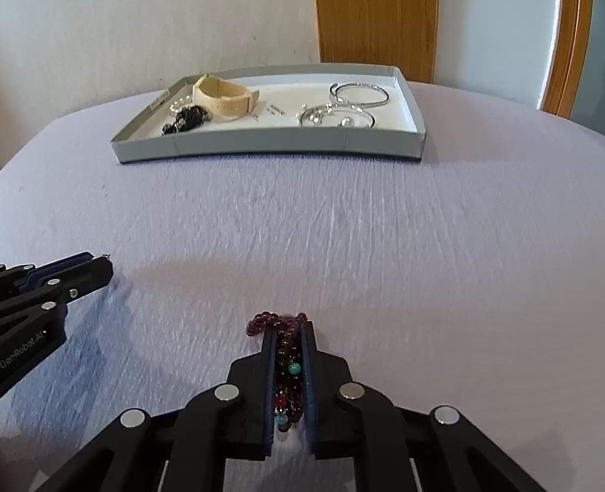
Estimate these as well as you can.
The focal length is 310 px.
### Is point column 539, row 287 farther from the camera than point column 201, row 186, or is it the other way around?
point column 201, row 186

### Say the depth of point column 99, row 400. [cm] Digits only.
12.3

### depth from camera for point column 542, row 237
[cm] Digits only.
17.6

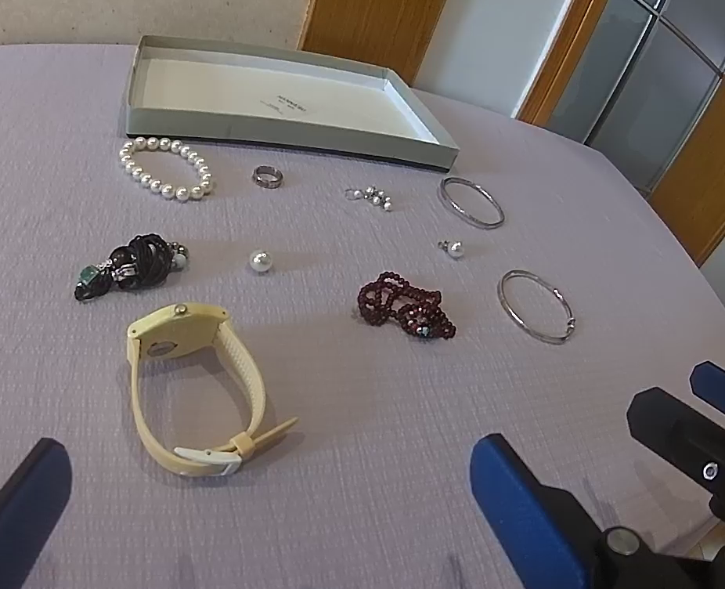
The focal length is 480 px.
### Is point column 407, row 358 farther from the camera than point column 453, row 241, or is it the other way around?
point column 453, row 241

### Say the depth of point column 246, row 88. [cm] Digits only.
44.2

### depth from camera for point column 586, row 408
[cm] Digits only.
30.1

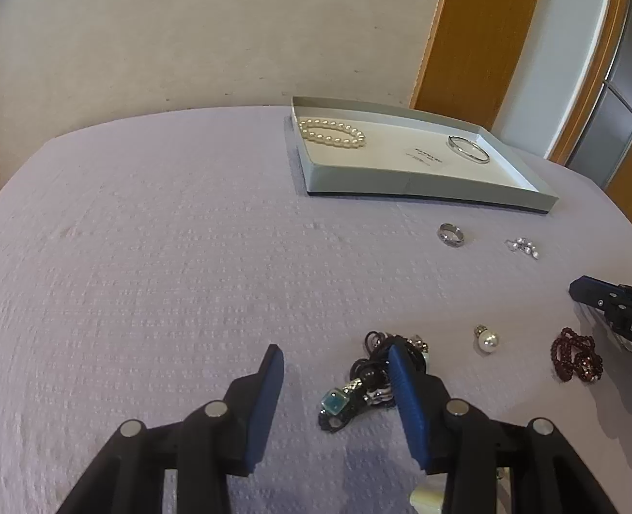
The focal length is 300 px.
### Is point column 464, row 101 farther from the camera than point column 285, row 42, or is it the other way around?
point column 464, row 101

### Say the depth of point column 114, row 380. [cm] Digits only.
11.5

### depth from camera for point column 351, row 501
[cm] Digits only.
9.2

